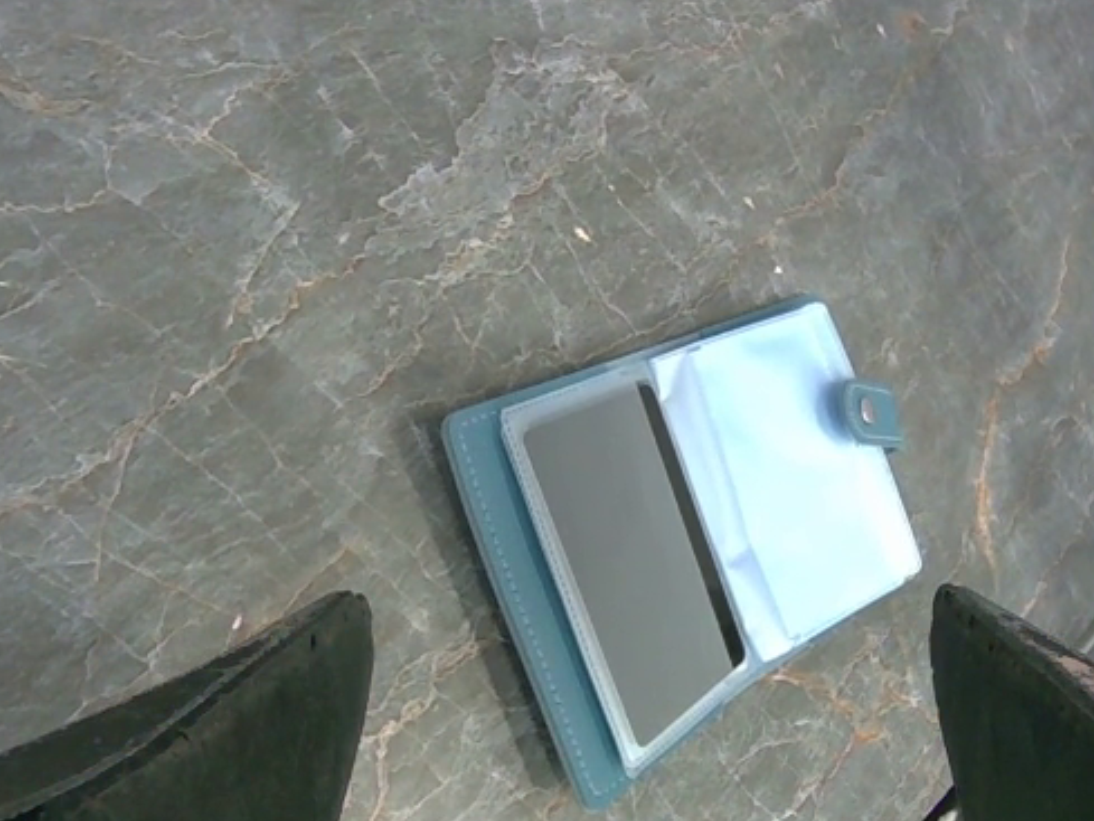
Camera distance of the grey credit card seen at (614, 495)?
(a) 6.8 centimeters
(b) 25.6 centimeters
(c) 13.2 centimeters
b
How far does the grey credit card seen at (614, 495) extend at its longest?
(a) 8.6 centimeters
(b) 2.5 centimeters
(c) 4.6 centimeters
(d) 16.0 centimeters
a
